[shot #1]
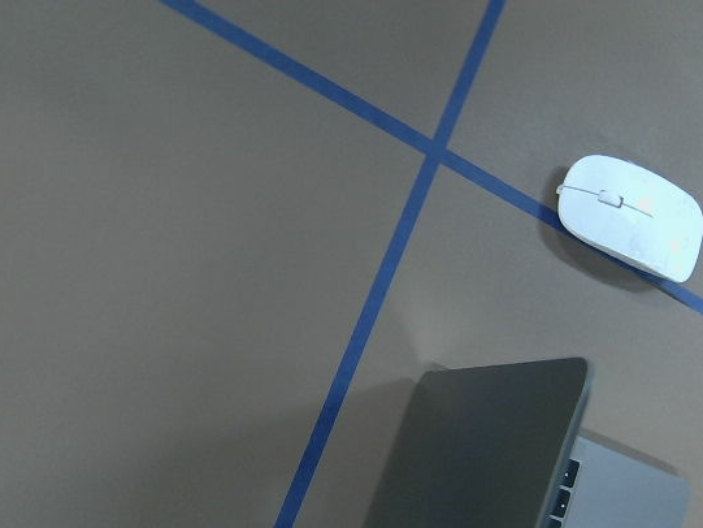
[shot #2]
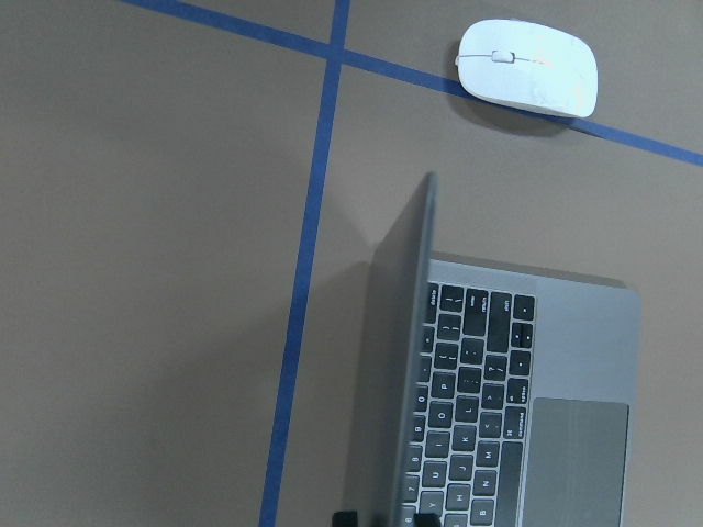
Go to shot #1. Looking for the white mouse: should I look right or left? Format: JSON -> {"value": "right"}
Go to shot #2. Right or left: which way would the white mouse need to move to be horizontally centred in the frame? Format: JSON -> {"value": "left"}
